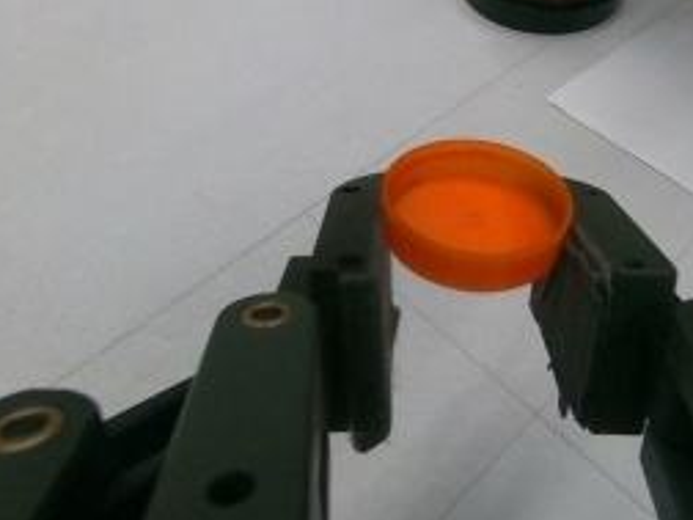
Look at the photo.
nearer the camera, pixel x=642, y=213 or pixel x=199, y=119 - Pixel x=642, y=213
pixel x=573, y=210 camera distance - 3.7 in
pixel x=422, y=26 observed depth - 9.5 in
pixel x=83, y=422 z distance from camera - 2.5 in
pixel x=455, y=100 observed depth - 8.4 in
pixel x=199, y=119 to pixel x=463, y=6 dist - 4.6 in
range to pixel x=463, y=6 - 9.7 in
